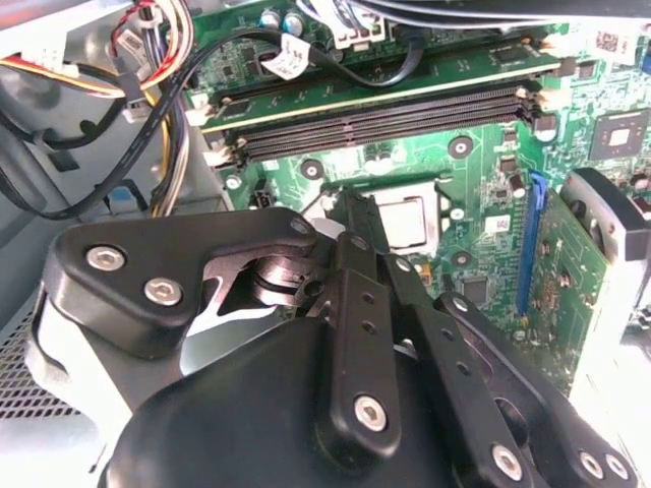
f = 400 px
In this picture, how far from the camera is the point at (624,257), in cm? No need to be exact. The depth is 15 cm.
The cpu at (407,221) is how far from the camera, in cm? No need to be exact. That's 22 cm.
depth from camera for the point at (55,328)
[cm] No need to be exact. Estimated at 7 cm.
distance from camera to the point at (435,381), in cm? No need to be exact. I'd say 8 cm.
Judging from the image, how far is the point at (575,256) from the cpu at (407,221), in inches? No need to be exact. It's about 3 in.
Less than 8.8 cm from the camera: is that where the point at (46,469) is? nope
